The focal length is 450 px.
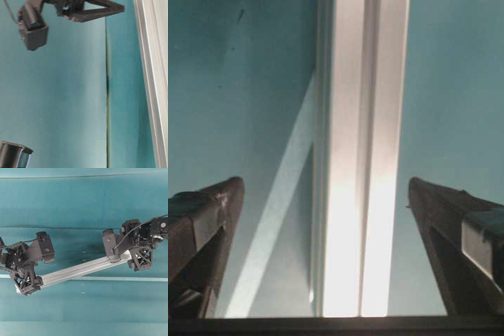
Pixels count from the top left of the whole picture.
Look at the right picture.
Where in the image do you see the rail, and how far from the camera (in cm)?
(360, 161), 18.4 cm

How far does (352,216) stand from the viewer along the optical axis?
188 mm

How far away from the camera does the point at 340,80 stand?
0.175 meters

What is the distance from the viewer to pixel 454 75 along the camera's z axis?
226 mm

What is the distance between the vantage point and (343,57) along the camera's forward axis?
6.82 inches

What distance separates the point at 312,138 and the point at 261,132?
0.026 metres

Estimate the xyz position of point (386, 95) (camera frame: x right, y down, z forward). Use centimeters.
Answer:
(2.0, -2.9, 17.8)

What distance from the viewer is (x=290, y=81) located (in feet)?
0.712

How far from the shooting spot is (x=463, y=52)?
22.4 cm

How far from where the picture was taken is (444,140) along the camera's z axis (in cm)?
23.3

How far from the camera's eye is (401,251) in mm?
245

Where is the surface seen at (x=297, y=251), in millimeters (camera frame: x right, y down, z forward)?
(-21, 45, 240)

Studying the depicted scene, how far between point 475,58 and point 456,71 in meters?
0.012

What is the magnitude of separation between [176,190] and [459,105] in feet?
0.493
